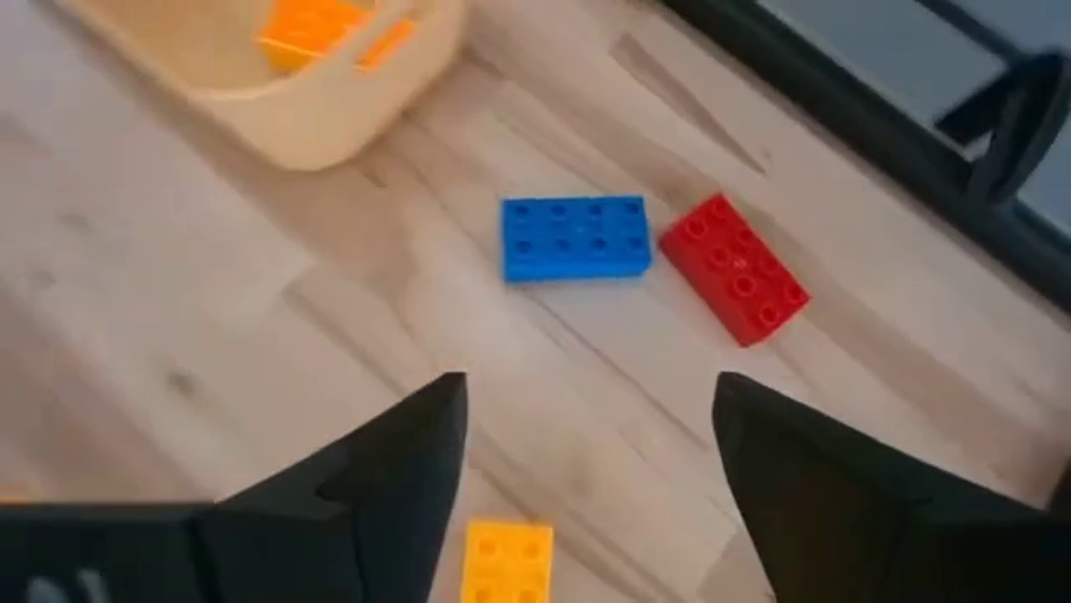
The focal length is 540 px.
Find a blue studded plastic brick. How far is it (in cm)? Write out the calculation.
Pixel: (576, 238)
Edge pixels: (501, 241), (650, 237)
Span in pixels = sqrt((650 - 501)^2 + (241 - 237)^2) = 149 px
True span: about 6.4 cm
Depth = focal length * true span / span in pixels = 540 * 6.4 / 149 = 23.2 cm
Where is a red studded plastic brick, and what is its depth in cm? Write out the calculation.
Pixel: (733, 267)
Edge pixels: (686, 214), (780, 327)
Span in pixels = sqrt((780 - 686)^2 + (327 - 214)^2) = 147 px
True span: about 6.3 cm
Depth = focal length * true span / span in pixels = 540 * 6.3 / 147 = 23.1 cm
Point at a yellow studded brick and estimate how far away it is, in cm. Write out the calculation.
Pixel: (507, 561)
Edge pixels: (466, 561), (549, 566)
Span in pixels = sqrt((549 - 466)^2 + (566 - 561)^2) = 83 px
True span: about 3.0 cm
Depth = focal length * true span / span in pixels = 540 * 3.0 / 83 = 19.5 cm
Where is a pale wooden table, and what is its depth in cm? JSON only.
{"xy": [203, 319], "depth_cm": 22.6}
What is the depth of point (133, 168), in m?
0.241
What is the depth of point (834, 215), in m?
0.263
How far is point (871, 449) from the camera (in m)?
0.072
